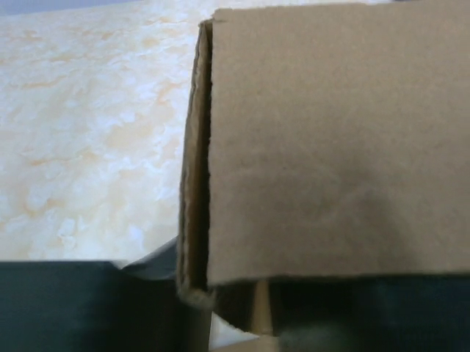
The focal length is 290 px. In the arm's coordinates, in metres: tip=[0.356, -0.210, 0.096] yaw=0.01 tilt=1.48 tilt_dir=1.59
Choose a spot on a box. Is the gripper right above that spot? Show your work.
Box: pixel (363, 81)
Where the gripper would land: (240, 213)
Gap right in the image ≈ 0.036 m
Gap up in the image ≈ -0.012 m (measured in the arm's xy plane; from this camera angle, the point appears above the landing spot)
Image right, in the arm's axes = (cos(yaw), sin(yaw)) = (cos(0.01), sin(0.01)) = (1.000, 0.010)
Image up, in the arm's axes = (-sin(yaw), cos(yaw)) = (-0.010, 1.000)
Move = gap right * image right + gap up * image up = 0.036 * (1.000, 0.010) + (-0.012) * (-0.010, 1.000) = (0.036, -0.012) m
Goal = tip + move = (0.356, -0.210) + (0.036, -0.012) = (0.392, -0.222) m
Length of the move = sqrt(0.036^2 + (-0.012)^2) = 0.038 m
Lined up (within 0.02 m)? 0.038 >= 0.02, so no
